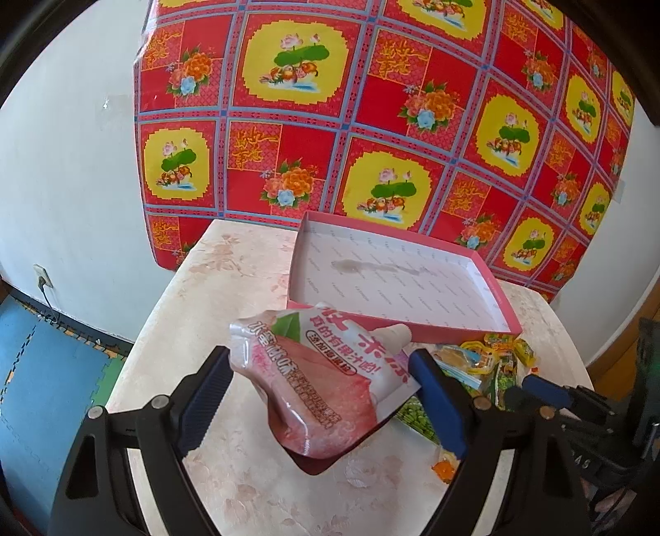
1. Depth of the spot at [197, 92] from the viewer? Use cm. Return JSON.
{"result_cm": 22.0}
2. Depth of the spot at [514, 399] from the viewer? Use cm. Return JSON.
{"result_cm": 14.2}
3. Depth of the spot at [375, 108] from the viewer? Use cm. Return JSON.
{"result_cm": 24.0}
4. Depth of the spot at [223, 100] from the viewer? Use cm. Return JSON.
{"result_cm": 23.1}
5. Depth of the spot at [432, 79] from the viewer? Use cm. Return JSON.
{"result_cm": 20.4}
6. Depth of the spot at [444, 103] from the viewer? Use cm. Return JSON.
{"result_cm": 22.2}
